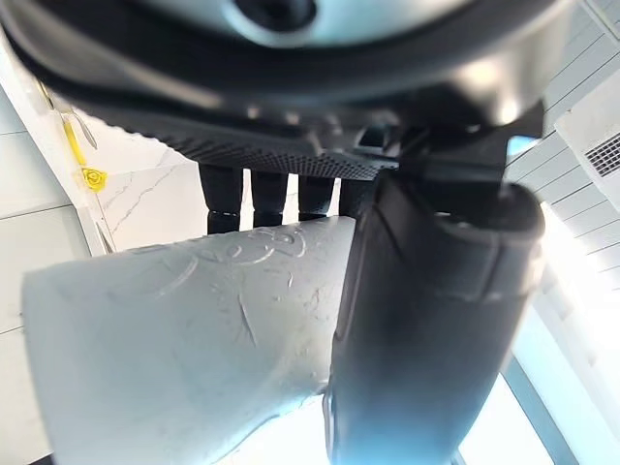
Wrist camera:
What distance separates pixel (369, 170) from the camera? Use a full sentence.
Answer:
The distance from the camera to pixel (369, 170) comes out to 0.094 metres.
what depth is pixel (365, 356) at
Use a full sentence.
Answer:
Judging by eye, pixel (365, 356) is 0.065 metres from the camera.
Distance from pixel (365, 356) to pixel (374, 427)? Use a full sentence.
Answer:
distance from pixel (374, 427) to pixel (365, 356) is roughly 0.019 metres
Compute the depth of pixel (171, 304) in camera coordinates. Use a full sentence.
Answer:
Judging by eye, pixel (171, 304) is 0.087 metres from the camera.
How far does the camera sit from pixel (277, 199)? Use a full sentence.
Answer:
The camera depth at pixel (277, 199) is 0.142 metres.
Measure how far pixel (277, 199) and pixel (71, 340) are from each other. Use a full sentence.
Answer:
The straight-line distance between pixel (277, 199) and pixel (71, 340) is 0.092 metres.
how far away is pixel (171, 304) from pixel (369, 170)
Use a full sentence.
Answer:
As the crow flies, pixel (369, 170) to pixel (171, 304) is 0.073 metres.
How far is pixel (71, 340) from me, looking through this camera? Use a full sentence.
Answer:
Relative to the camera, pixel (71, 340) sits at a depth of 0.075 metres.
